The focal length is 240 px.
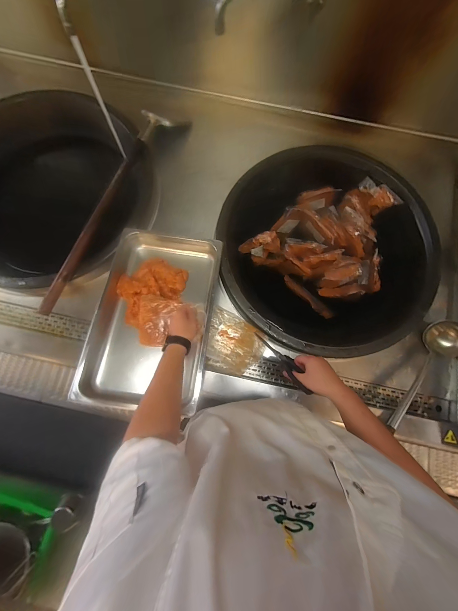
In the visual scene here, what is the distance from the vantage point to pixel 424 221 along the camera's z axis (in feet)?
2.748

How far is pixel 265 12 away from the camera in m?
0.803

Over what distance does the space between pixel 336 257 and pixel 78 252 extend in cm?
84.2

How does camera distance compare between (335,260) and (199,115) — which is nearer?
(335,260)

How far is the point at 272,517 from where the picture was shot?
0.753 feet

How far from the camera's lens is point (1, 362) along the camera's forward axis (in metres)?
1.507

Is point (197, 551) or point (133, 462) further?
point (133, 462)

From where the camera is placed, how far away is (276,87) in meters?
0.999

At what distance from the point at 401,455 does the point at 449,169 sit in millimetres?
1114

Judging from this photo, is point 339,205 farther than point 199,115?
No

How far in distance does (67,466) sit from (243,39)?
264.3 cm

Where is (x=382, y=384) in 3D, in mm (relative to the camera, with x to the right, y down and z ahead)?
(513, 264, 792)

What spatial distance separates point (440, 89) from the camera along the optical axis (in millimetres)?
868

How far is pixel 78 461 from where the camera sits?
1.788m

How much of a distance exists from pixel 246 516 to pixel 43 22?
5.516ft

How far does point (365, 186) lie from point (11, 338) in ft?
4.354

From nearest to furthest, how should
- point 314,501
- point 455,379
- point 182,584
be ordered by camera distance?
point 182,584, point 314,501, point 455,379

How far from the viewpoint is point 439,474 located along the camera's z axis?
1470mm

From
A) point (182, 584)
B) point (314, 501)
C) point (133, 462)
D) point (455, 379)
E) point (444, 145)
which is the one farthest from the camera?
point (444, 145)

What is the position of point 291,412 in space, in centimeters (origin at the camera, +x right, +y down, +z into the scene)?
(12.2, 20.9, 46.7)

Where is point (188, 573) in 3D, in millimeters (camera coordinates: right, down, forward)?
(-28, 189, 168)

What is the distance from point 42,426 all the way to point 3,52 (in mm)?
2083

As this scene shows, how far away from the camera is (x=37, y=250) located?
3.354 ft
